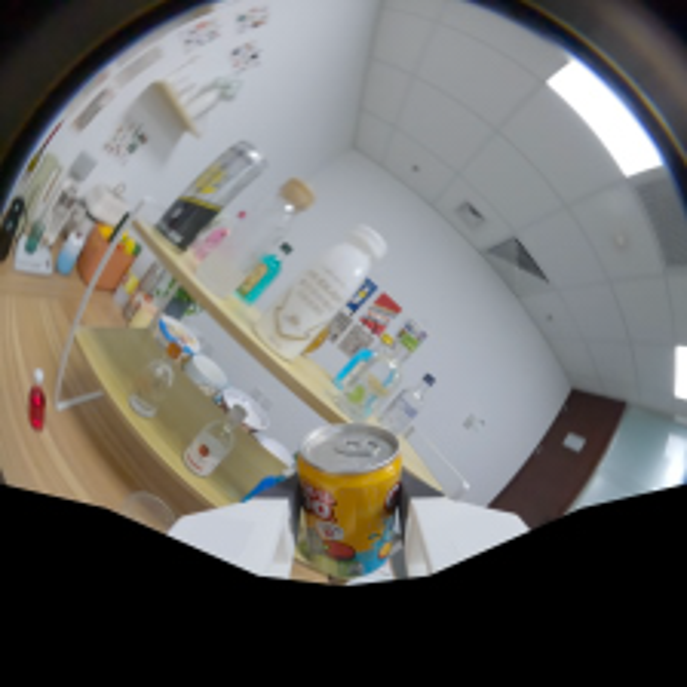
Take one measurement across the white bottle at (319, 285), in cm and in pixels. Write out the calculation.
Physical size ≈ 4.2 cm
Edges: (306, 272), (339, 305)
Size in pixels = √((339 - 306)² + (305 - 272)²) = 47 px
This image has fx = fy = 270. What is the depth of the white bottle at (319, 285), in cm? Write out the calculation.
Distance from the camera = focal length · physical size / size in pixels = 270 · 4.2 / 47 = 24.1 cm
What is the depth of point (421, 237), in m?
2.09
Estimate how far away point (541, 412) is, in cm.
225.2
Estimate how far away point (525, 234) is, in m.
1.48
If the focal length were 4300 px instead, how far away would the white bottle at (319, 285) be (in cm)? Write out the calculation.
Distance from the camera = focal length · physical size / size in pixels = 4300 · 4.2 / 47 = 384.3 cm
